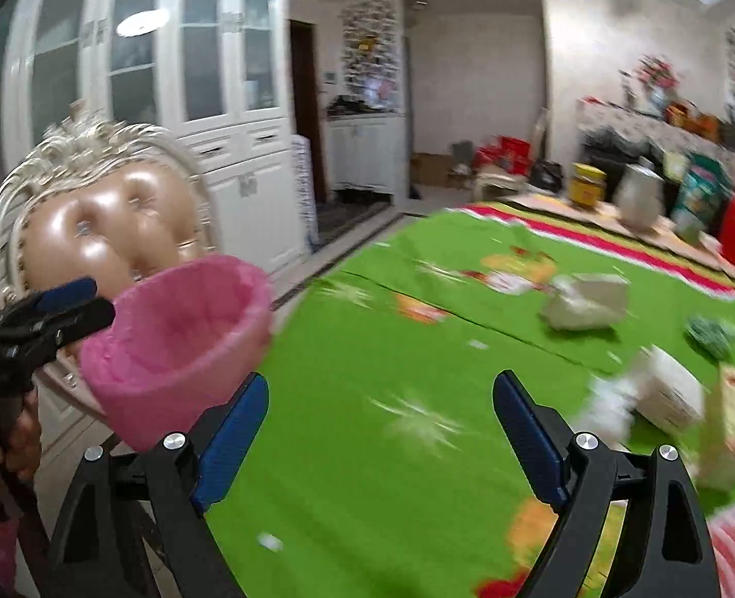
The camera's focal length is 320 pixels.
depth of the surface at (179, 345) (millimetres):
404
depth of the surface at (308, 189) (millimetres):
2188
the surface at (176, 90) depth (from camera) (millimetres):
1027
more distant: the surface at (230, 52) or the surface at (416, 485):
surface at (230, 52)
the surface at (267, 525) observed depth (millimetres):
151
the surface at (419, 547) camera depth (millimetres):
136
